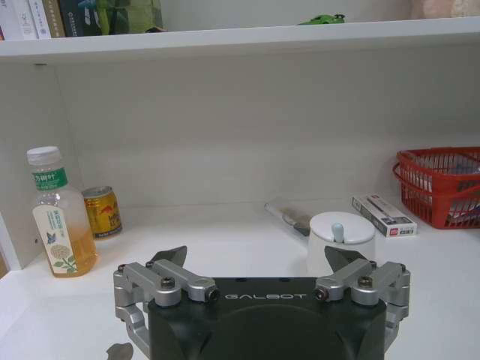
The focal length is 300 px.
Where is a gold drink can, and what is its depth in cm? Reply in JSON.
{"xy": [101, 213], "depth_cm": 55.9}
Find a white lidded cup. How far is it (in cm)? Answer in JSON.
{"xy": [341, 242], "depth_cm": 36.3}
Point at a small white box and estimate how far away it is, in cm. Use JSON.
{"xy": [384, 216], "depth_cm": 56.8}
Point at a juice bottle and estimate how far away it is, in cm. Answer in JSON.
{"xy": [61, 217], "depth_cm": 43.3}
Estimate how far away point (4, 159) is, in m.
0.469
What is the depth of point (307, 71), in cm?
61.2
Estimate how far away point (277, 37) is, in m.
0.371
